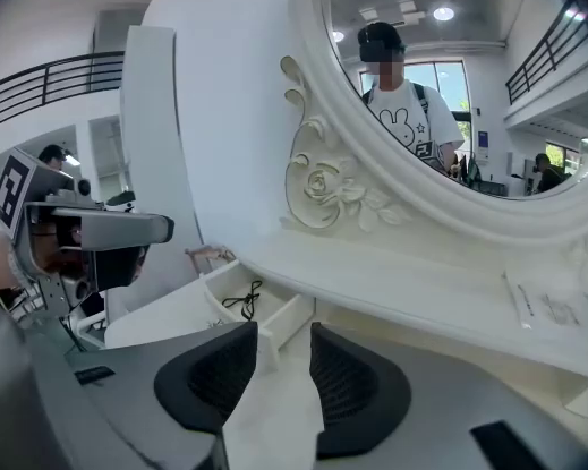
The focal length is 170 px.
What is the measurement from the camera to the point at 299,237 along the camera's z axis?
32.5 cm

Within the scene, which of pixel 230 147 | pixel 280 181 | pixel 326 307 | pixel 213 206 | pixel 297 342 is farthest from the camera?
pixel 213 206

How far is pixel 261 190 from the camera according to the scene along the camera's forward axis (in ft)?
1.434

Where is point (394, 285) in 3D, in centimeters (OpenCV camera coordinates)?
(11.3, 5.7, 17.3)

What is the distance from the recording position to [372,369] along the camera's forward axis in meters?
0.053

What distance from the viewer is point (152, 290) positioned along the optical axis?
676 millimetres

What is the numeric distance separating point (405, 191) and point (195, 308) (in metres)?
0.386

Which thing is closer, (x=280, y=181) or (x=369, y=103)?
(x=369, y=103)

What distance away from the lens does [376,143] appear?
0.618 feet

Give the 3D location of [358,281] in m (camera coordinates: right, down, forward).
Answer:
(0.075, 0.054, 0.188)

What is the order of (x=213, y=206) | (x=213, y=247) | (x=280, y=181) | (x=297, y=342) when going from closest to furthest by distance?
(x=297, y=342), (x=280, y=181), (x=213, y=206), (x=213, y=247)

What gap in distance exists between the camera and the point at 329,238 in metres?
0.300

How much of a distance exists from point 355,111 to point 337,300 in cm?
23.1

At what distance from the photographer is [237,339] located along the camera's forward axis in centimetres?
7.4

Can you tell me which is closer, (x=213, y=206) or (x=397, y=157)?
(x=397, y=157)

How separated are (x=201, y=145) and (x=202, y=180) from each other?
14.7cm

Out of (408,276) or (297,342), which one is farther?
(297,342)

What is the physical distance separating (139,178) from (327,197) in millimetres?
838

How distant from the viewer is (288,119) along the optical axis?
30.9 centimetres

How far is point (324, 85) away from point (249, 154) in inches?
10.87

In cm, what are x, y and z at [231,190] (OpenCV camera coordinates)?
(-20.3, -14.6, 52.9)

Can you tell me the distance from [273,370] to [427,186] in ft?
0.940

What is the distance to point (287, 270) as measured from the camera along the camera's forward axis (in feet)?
0.730
